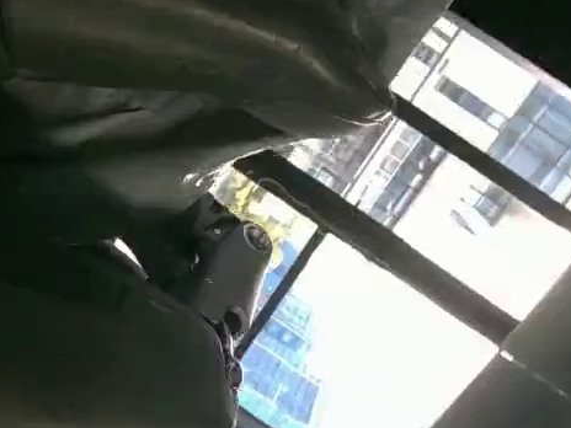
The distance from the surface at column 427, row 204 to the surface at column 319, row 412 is 1.31m.
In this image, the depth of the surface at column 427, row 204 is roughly 2.71m.
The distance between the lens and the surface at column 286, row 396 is 2.99m.
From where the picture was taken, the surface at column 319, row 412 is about 2.97m away.
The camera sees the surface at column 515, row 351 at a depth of 2.56m.
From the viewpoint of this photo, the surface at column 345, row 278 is 2.83m away.
